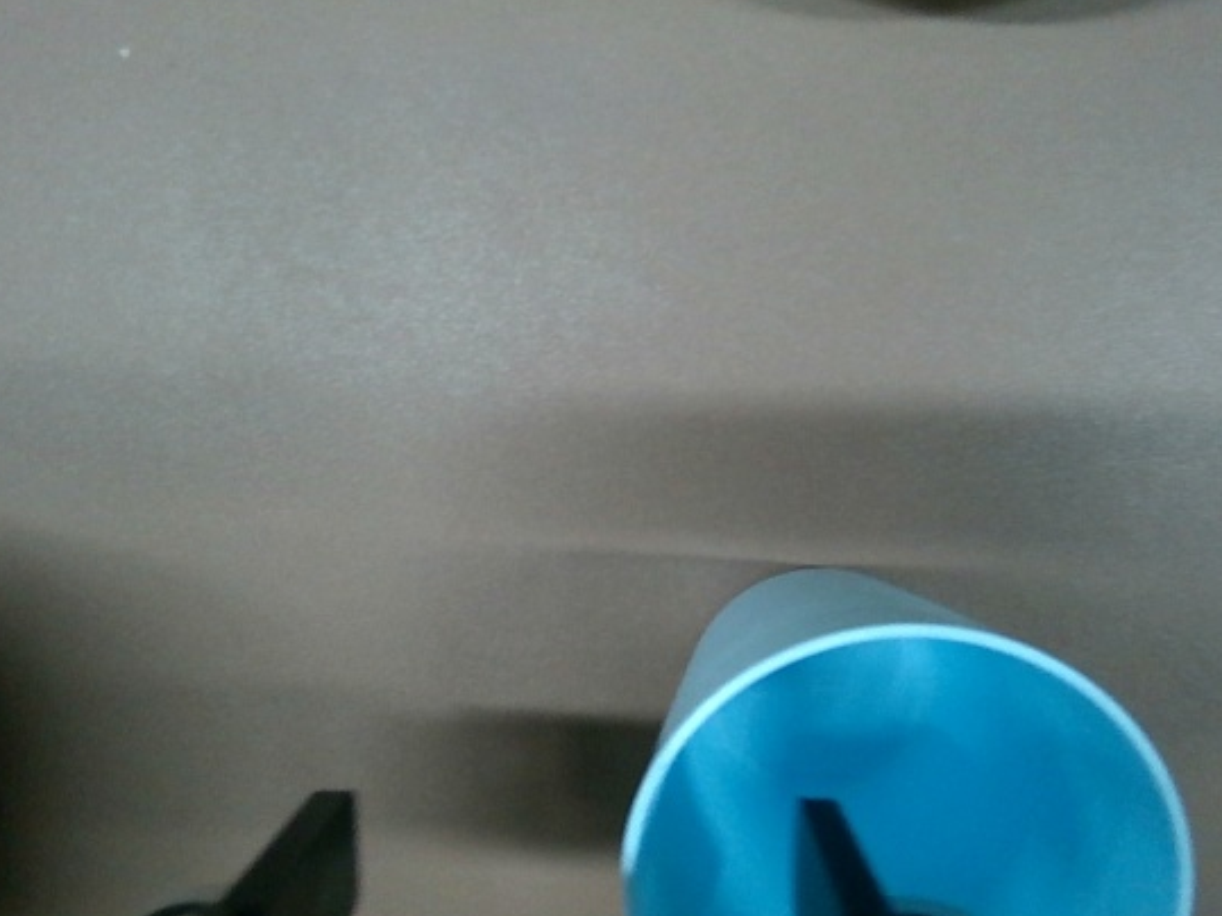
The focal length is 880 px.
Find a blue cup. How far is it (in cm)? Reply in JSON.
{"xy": [1014, 808], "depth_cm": 16.5}
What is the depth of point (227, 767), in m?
0.21
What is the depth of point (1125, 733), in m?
0.12
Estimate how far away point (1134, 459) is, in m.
0.19
